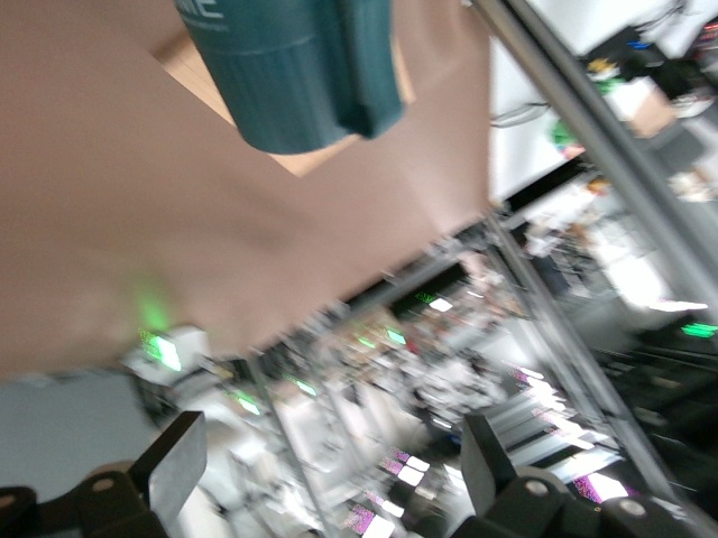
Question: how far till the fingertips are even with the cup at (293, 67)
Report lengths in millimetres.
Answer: It's 25 millimetres.

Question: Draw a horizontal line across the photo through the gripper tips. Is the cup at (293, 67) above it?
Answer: Yes.

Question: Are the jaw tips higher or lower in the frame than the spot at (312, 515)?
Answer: The jaw tips are higher in the frame.

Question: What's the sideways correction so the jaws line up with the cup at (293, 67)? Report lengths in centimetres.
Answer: Approximately 1.8 centimetres to the left.

